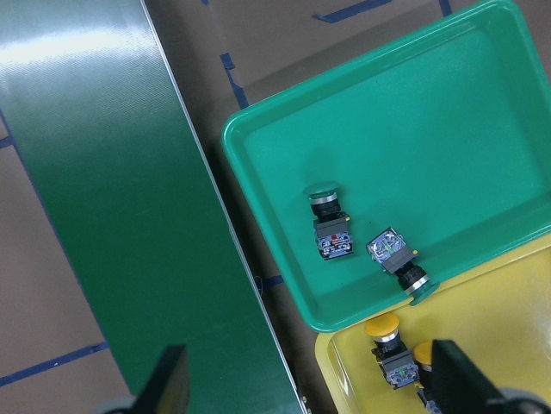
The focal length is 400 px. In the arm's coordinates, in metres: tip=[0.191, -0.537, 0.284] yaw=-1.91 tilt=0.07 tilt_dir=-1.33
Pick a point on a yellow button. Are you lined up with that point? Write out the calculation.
Yellow button: at (381, 325)
Going straight down, the gripper lands at: (274, 244)
Offset right in the picture ≈ 0.117 m
Offset up in the picture ≈ -0.093 m
Picture right, in the arm's axes = (cos(yaw), sin(yaw)) = (cos(-1.91), sin(-1.91)) = (-0.333, -0.943)
Picture up, in the arm's axes = (-sin(yaw), cos(yaw)) = (0.943, -0.333)
Move = offset right × picture right + offset up × picture up = 0.117 × (-0.333, -0.943) + (-0.093) × (0.943, -0.333) = (-0.127, -0.079) m
New position = tip + move = (0.191, -0.537) + (-0.127, -0.079) = (0.064, -0.616) m
Distance to move = √((-0.127)² + (-0.079)²) = 0.150 m
Lined up (within 0.02 m)? 0.150 ≥ 0.02, so no
